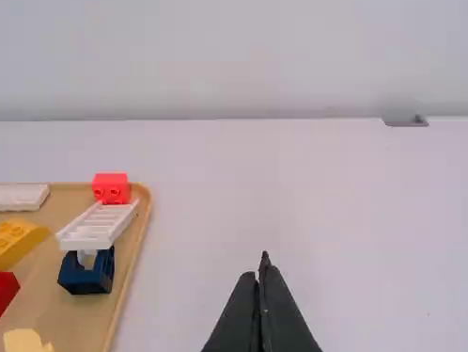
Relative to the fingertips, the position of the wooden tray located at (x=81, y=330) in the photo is lower.
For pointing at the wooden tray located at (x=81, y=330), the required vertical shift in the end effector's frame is down.
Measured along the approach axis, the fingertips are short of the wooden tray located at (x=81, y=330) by 4.7 in.
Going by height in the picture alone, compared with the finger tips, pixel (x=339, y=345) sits lower.
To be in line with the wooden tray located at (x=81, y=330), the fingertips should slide 5.3 in to the left.
